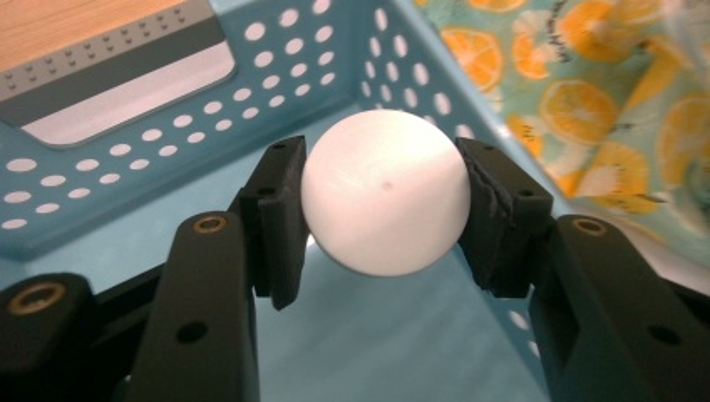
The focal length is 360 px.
1. Suppose the camera sits at the origin with axes x right, y up, z backward. Where, in centimeters, is the white ball?
(0.7, 0.3, -7.9)
